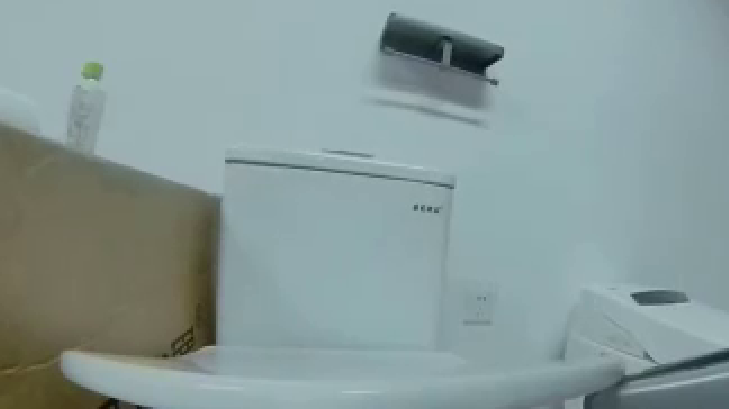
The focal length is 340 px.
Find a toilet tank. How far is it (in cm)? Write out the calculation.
Pixel: (336, 243)
Opposite edges: (220, 246), (447, 258)
Apparent span = √((447 - 220)² + (258 - 246)²) = 227 px
Real span ≈ 33.9 cm
Distance from the camera = focal length × real span / apparent span = 340 × 33.9 / 227 = 50.8 cm
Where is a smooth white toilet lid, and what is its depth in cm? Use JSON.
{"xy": [230, 383], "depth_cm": 8.8}
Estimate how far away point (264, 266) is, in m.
0.457
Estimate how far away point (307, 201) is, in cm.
47.2
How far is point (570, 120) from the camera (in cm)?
90.9
